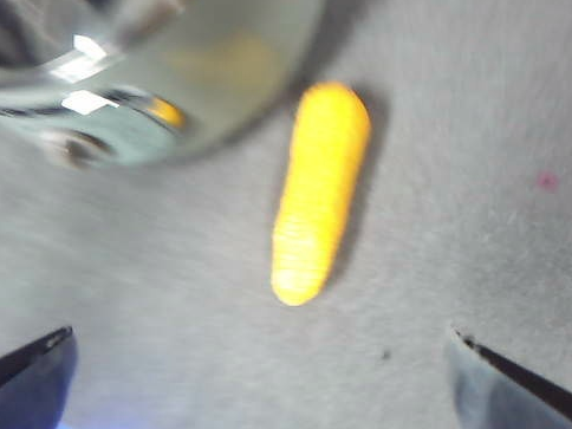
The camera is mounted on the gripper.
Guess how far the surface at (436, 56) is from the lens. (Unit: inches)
I'd say 13.4 in.
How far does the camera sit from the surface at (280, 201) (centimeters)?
Looks like 35.3 cm.
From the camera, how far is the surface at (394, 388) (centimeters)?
That's 30.3 cm.
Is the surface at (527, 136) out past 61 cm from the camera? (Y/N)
N.
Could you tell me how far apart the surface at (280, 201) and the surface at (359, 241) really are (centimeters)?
The distance is about 6.0 cm.
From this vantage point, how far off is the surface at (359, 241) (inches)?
13.0 in or so.
